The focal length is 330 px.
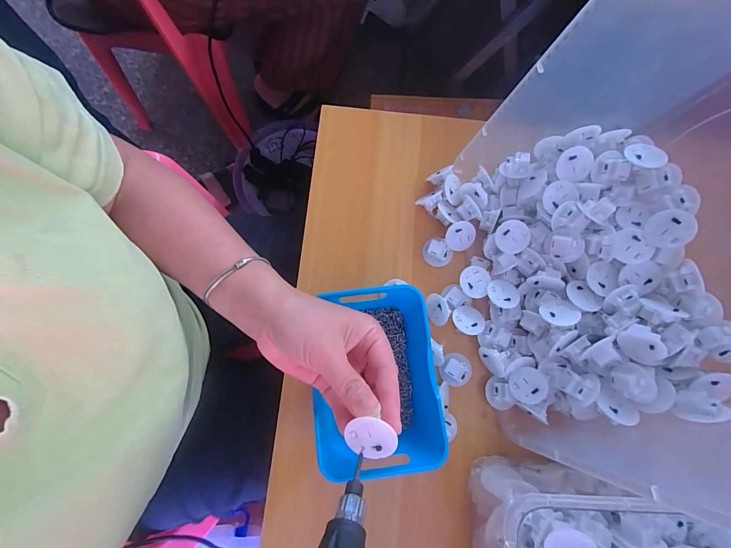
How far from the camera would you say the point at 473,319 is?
1.122 ft

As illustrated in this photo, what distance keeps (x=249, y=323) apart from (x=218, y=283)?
0.04m

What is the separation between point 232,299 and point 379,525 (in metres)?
0.25

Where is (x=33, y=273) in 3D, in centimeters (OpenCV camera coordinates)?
(-17.4, 0.0, 17.6)

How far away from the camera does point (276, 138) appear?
2.917ft

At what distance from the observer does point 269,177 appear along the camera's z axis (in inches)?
34.30

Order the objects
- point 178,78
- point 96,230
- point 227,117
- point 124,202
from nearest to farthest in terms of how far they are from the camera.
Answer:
1. point 96,230
2. point 124,202
3. point 227,117
4. point 178,78

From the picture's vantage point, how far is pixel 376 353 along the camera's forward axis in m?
0.24

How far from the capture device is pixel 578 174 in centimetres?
32.3

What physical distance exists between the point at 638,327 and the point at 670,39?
222 mm

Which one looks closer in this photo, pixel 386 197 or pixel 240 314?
pixel 240 314

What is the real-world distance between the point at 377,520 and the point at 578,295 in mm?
281

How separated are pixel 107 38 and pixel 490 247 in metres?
0.92

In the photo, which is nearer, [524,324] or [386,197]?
[524,324]

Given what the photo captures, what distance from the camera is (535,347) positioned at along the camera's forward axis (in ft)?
1.08

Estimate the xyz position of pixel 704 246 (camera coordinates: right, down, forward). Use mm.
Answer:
(602, -48, 594)

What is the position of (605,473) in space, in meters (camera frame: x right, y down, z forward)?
(0.164, 0.137, 0.229)

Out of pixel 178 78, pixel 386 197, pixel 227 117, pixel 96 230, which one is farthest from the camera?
pixel 178 78

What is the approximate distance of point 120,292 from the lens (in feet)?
0.69

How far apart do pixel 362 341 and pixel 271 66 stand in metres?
0.86

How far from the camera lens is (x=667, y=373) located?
11.60 inches

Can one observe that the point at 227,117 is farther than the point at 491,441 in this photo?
Yes

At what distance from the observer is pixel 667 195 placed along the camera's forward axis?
30.0cm
